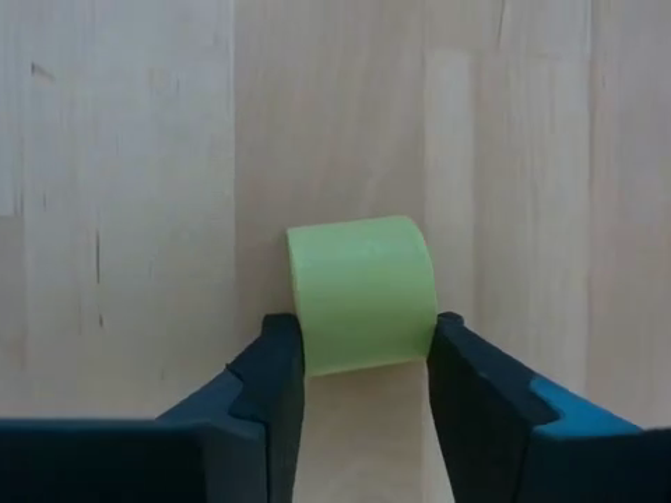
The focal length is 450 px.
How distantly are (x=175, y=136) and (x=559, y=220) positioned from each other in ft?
0.32

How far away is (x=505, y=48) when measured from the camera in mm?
115

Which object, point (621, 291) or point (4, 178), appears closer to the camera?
point (4, 178)

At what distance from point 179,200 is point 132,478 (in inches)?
2.95

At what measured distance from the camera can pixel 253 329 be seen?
0.10 metres

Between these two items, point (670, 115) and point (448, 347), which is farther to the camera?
point (670, 115)

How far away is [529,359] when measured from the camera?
11.7cm

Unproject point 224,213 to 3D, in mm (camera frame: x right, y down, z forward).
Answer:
(-26, -9, 103)

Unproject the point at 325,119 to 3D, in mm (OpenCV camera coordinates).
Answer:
(-3, -31, 107)

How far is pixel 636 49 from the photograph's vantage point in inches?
4.77

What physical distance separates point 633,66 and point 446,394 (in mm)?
102

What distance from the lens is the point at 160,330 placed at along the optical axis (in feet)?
0.33

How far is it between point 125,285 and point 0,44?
2.27 inches

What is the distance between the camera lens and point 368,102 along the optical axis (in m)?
0.11

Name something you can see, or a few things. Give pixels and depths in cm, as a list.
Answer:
- light green block (362, 285): 9.5 cm

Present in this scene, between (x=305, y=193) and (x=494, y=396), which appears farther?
(x=305, y=193)

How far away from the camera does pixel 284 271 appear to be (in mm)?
106

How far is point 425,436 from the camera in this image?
11.3cm
